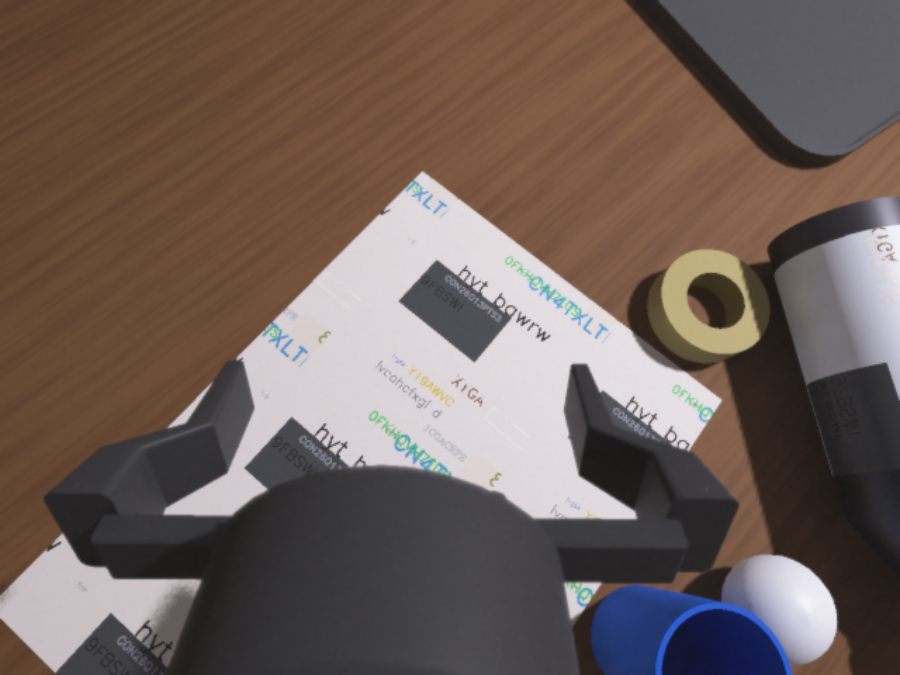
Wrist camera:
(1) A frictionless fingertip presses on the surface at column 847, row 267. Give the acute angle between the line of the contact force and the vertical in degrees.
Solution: 45°
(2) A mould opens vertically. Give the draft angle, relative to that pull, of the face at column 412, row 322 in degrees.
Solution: 90°
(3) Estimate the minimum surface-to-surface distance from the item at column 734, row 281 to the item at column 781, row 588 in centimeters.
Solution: 9.7cm
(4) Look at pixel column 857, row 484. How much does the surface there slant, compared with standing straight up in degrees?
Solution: 2°
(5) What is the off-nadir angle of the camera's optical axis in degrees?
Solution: 18°
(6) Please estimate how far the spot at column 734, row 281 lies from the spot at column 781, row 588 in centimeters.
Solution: 15.3cm
